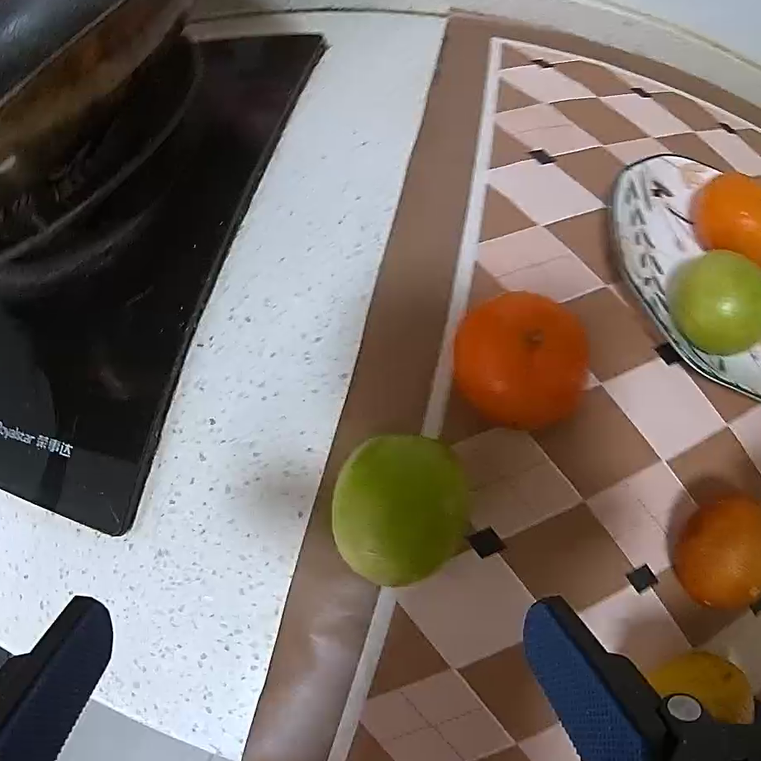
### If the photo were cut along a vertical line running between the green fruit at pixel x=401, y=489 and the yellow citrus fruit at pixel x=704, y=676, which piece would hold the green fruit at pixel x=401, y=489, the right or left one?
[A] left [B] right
A

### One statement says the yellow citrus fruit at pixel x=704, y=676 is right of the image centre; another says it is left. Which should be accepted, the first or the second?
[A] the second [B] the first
B

